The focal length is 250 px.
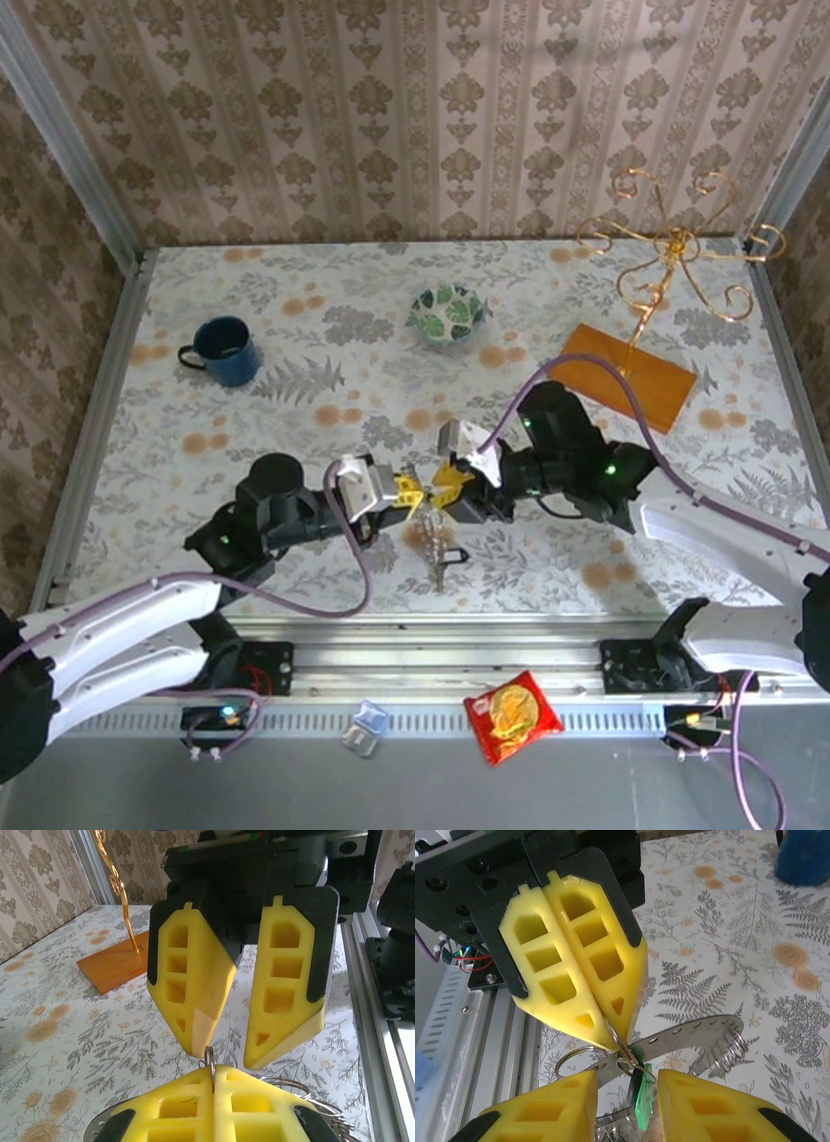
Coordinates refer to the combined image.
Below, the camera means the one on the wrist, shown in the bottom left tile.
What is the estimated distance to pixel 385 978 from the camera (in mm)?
363

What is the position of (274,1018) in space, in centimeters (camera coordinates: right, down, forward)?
(2.4, 1.2, 9.1)

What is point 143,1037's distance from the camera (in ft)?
1.138

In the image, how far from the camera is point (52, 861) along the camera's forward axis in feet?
2.203

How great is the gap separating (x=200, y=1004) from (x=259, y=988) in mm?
29

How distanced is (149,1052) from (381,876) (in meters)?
0.623

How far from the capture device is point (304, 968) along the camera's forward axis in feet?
0.285

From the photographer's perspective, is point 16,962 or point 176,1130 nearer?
point 176,1130

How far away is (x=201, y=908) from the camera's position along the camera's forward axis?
10.7 cm

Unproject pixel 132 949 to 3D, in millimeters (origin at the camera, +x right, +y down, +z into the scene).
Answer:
(-150, -74, 510)

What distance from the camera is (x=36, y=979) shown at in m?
0.498

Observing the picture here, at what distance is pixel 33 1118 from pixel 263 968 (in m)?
0.315

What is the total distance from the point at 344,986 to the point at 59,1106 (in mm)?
406

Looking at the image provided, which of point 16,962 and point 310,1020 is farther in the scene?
point 16,962

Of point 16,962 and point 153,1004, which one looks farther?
point 16,962

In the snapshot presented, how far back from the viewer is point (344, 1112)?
24.0cm

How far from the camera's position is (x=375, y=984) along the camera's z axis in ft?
1.214
